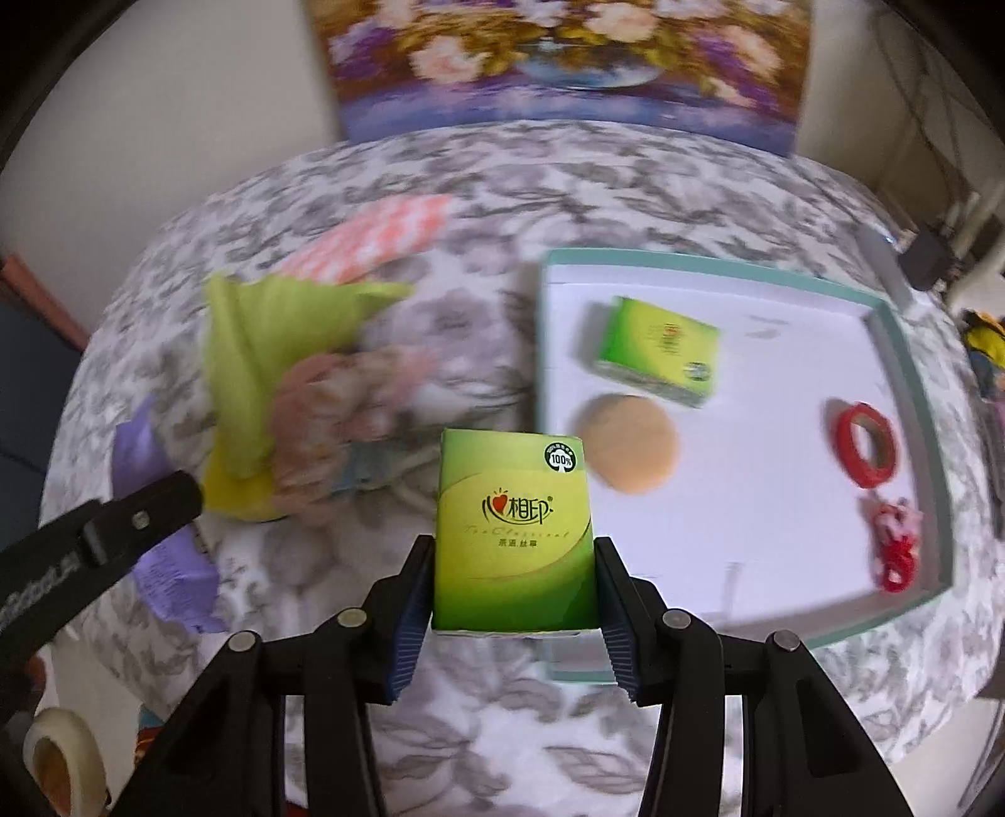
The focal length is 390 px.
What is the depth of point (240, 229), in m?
0.330
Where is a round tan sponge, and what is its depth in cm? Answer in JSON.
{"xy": [628, 450], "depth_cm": 17.9}
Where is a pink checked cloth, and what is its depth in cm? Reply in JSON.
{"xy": [376, 239], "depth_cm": 16.5}
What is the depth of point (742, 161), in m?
0.290
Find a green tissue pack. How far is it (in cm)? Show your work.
Position in the image: (512, 528)
Edges: (435, 530), (592, 533)
Size in pixels = sqrt((592 - 435)**2 + (533 - 530)**2) = 157 px
True size ~ 4.3 cm
Distance from the camera = focal length * true size / size in pixels = 390 * 4.3 / 157 = 10.7 cm
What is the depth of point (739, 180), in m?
0.272
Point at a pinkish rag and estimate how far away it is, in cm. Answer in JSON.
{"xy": [339, 402], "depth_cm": 15.0}
